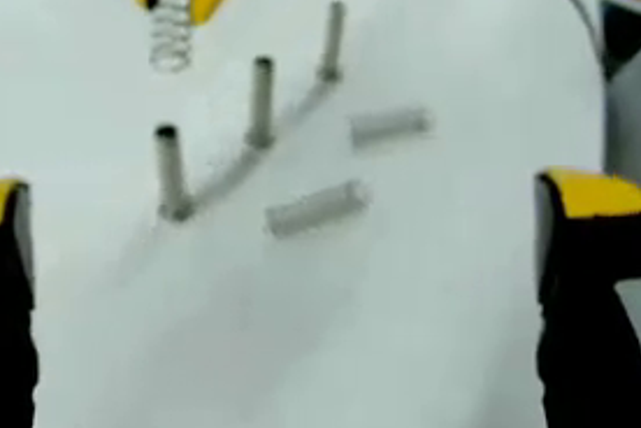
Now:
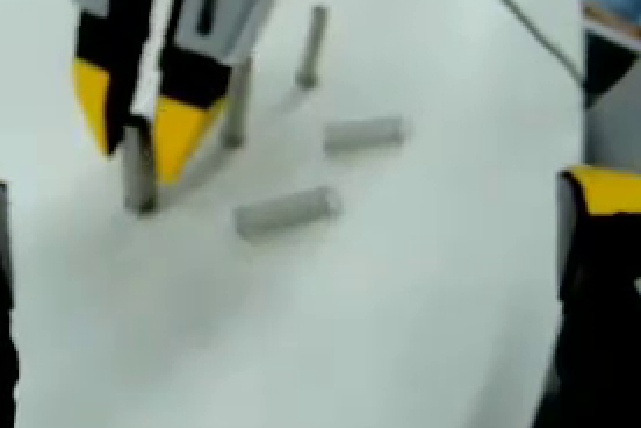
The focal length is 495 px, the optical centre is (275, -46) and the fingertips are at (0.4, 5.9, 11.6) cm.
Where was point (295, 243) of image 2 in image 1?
[324, 239]
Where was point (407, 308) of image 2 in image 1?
[436, 296]
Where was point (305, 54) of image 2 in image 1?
[326, 50]
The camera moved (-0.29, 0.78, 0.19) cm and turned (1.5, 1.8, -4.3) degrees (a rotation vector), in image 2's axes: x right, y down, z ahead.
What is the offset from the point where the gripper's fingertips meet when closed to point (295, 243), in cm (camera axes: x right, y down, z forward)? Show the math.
Same point in image 1: (324, 239)
Lens distortion: large, but it mostly cancels out here
Without the rotation = (324, 239) rotated by (-1.5, -1.8, 4.3) degrees = (287, 258)
Parallax in y = 258 − 243 = 15 px
Pixels from centre = 258 − (-46) = 304 px
Depth = (focal length × move down − pixels from centre × move ahead) ÷ parallax = (495 × 0.78 − 304 × 0.19) ÷ 15 = (386.1 − 57.76) ÷ 15 = 328.34 ÷ 15 = 21.9 cm
Right of the camera ≈ 1.0 cm
Down from the camera ≈ 14.6 cm
From the fingertips = (right, down, depth) − fingertips = (1.0, 14.6, 21.9) − (0.4, 5.9, 11.6) = (0.6, 8.7, 10.3) cm
If I closed now, would that point be between the fingertips? no
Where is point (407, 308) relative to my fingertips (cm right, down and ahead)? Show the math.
Same point in image 1: (436, 296)
Lens distortion: too large to triangulate
Estimated depth ≈ 17.5 cm
Right of the camera ≈ 5.9 cm
Down from the camera ≈ 15.9 cm
From the fingertips = (right, down, depth) − fingertips = (5.9, 15.9, 17.5) − (0.4, 5.9, 11.6) = (5.5, 10.0, 5.9) cm
If I closed now, would that point be between the fingertips? no
